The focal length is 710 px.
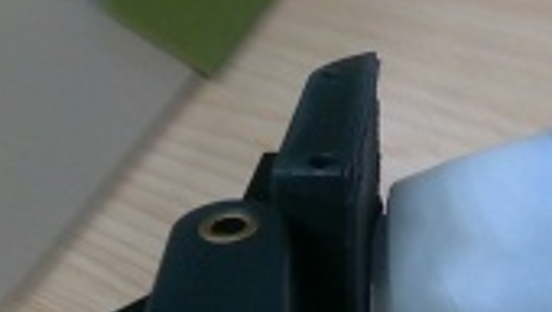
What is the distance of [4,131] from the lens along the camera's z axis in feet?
0.66

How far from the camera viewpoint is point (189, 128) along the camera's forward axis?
0.26 meters

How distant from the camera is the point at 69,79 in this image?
213mm

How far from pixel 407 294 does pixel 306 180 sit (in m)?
0.02

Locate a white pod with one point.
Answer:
(517,281)

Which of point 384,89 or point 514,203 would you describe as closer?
point 514,203

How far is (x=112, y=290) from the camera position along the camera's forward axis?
0.23 metres

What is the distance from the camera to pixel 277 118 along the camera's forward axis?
0.26 meters

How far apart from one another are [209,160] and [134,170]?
25 millimetres

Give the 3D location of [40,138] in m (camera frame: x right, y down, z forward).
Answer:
(-0.064, -0.006, 0.213)

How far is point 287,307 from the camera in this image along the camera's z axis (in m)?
0.06

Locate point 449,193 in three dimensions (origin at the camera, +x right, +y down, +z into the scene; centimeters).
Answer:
(2.2, 0.5, 8.8)

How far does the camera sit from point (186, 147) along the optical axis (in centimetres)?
25.6

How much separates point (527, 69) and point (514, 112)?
0.02m

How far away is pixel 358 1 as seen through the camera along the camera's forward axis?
28.1 cm

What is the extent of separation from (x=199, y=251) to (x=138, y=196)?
0.595ft

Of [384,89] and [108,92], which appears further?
[384,89]
